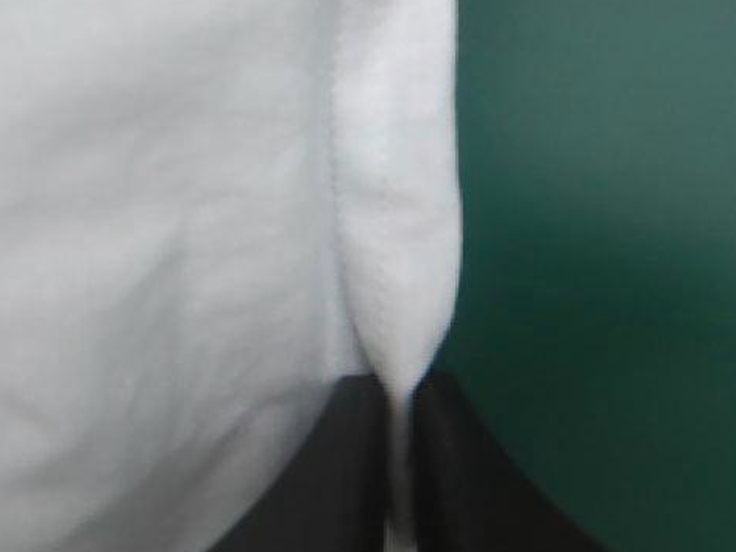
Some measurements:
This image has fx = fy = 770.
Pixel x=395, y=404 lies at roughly 4 inches from the camera.
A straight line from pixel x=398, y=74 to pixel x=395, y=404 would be 2 inches long.
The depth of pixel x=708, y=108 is 4 inches.
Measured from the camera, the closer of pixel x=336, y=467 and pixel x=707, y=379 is pixel x=336, y=467.
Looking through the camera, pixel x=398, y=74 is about 4 inches away.
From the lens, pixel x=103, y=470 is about 5 inches away.
